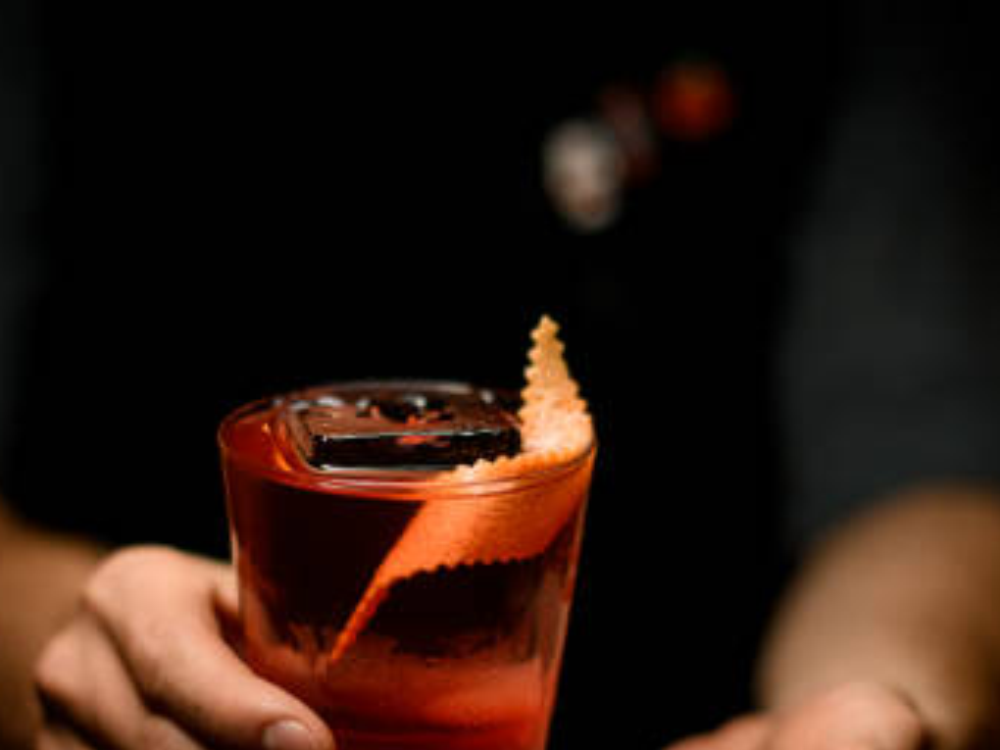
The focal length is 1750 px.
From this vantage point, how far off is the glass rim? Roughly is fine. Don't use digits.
Three hundred sixty-two millimetres.
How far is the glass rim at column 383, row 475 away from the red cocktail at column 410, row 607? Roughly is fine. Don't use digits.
Thirty-one millimetres.
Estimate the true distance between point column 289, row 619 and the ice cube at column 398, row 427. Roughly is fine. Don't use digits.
Fifty-one millimetres.
